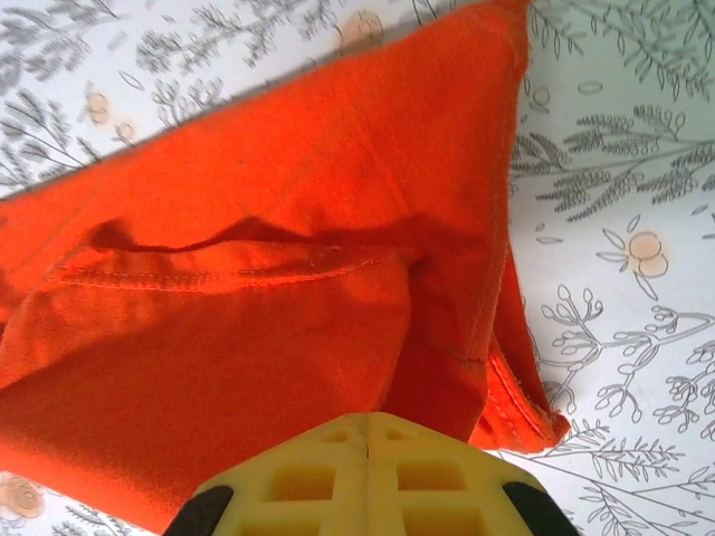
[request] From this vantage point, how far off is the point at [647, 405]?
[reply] Its depth is about 0.167 meters.
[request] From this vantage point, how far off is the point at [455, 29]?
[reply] Its depth is about 0.150 meters.
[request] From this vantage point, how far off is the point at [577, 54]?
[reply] Its depth is about 0.156 meters.
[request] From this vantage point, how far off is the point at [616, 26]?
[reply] Its depth is about 0.151 meters.
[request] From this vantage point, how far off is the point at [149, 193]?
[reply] Its depth is about 0.193 meters.
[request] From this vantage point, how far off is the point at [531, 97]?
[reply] Its depth is about 0.161 meters.
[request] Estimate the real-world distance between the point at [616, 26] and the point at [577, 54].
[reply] It's about 0.015 meters.
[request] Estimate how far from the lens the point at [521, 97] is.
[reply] Roughly 0.162 meters.
